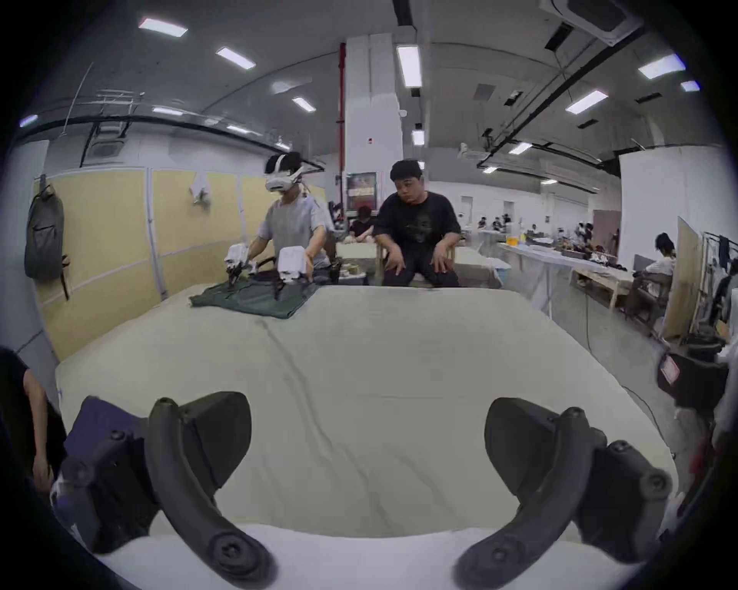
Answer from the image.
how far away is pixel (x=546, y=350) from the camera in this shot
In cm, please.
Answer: 50.1 cm
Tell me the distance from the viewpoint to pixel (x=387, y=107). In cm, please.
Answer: 311.5 cm
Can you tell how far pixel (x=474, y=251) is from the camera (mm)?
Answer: 2386 mm
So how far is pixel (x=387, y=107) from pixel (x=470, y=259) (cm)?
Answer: 347.5 cm
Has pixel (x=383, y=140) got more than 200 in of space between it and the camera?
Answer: nope
